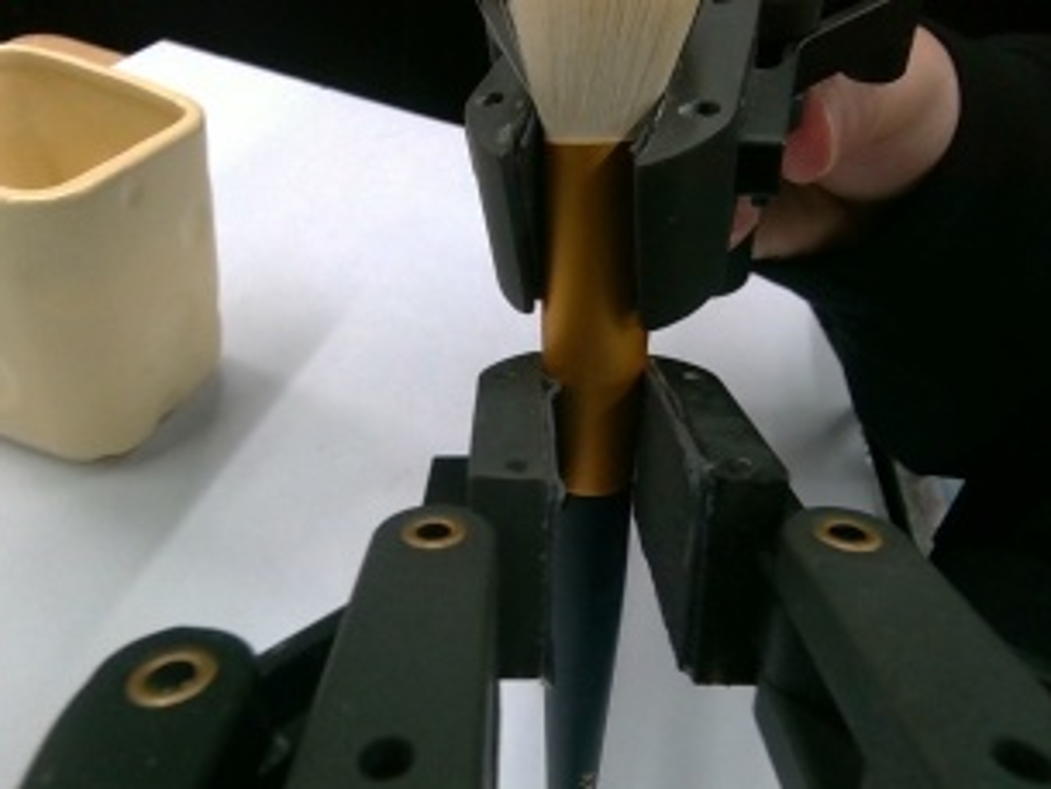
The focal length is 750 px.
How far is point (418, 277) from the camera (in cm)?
38.9
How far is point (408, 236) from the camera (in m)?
0.41
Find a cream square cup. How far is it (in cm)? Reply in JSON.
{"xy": [12, 163], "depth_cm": 26.4}
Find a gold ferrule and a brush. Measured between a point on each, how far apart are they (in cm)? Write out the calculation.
Gold ferrule: at (594, 339), depth ~ 8.9 cm
Brush: at (601, 46), depth ~ 7.9 cm
Offset across the image ~ 3.0 cm
Depth offset = 8.9 - 7.9 = 1.0 cm
Distance = sqrt(offset across the image**2 + depth offset**2) = sqrt(3.0**2 + 1.0**2) = 3.2 cm
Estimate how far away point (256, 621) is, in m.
0.24
